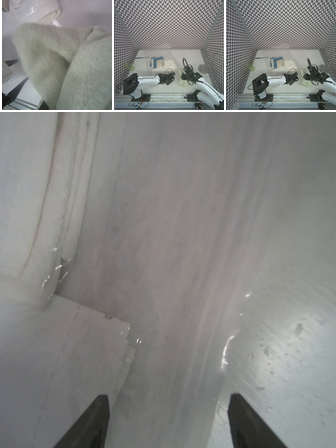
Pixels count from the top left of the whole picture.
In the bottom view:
Operator: Please check if the fingers are aligned to the vacuum bag at pixel (165, 263) within 3.5 cm.
Robot: no
Operator: Is the vacuum bag at pixel (165, 263) beyond where the jaws end up after a 2.8 cm advance along their pointing direction?
Robot: yes
